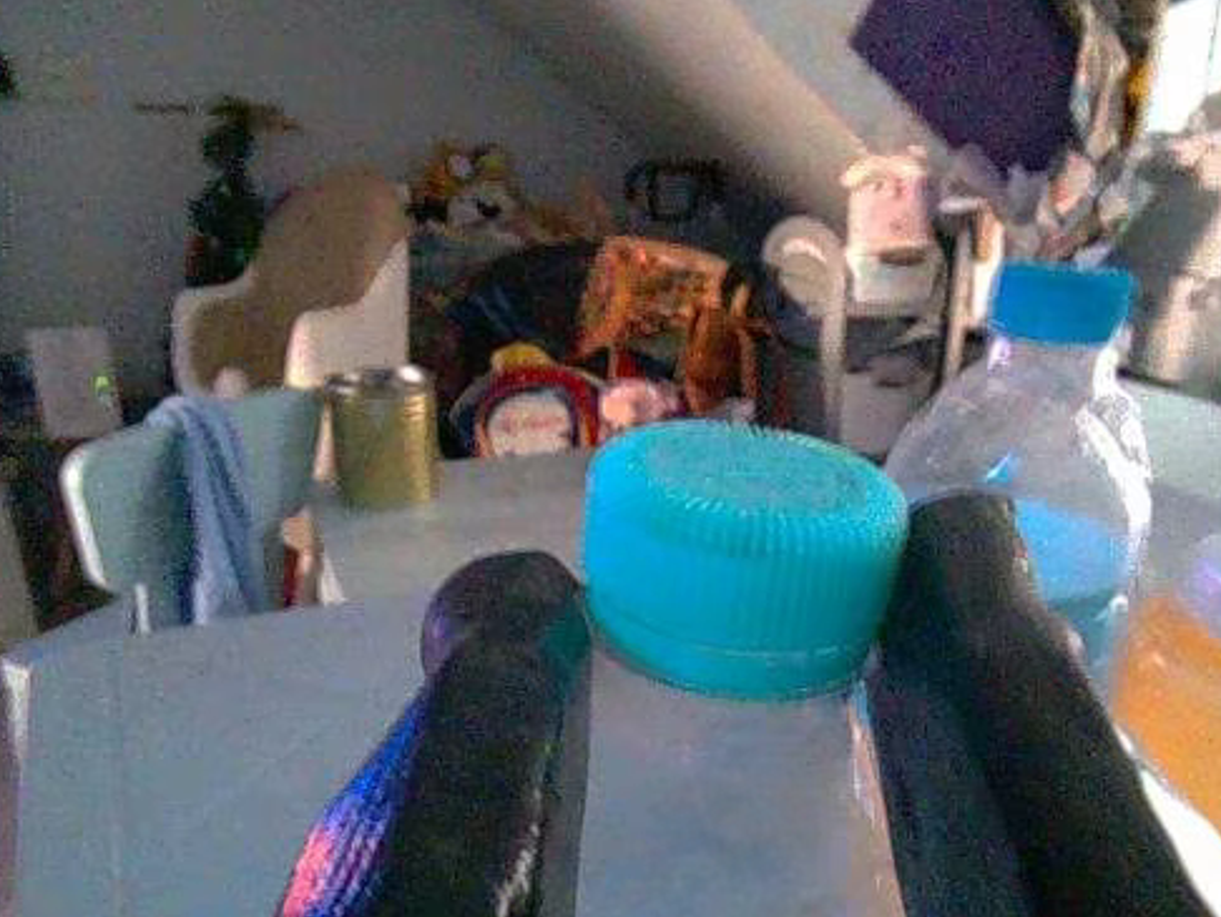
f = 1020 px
Operator: how far is the teal cap at (742, 546) from the bottle at (1038, 425) in real life
Robot: Just about 6.4 inches.
Operator: Depth-wise, which is further back, the teal cap at (742, 546) or the bottle at (1038, 425)?
Robot: Probably the bottle.
Operator: Tell me how wide the teal cap at (742, 546) is.
Robot: 1.2 inches or so.
